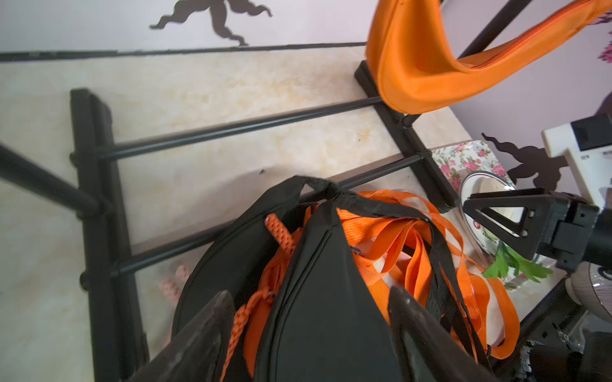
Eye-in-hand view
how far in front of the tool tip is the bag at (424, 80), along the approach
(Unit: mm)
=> 218 millimetres ahead.
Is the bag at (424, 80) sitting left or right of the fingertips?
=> I'd say right.
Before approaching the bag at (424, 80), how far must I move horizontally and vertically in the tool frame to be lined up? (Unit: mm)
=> Move the gripper 138 millimetres right and 76 millimetres up.
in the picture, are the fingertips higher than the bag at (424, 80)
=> No.
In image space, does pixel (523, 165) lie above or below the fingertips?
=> In the frame, pixel (523, 165) is above the fingertips.
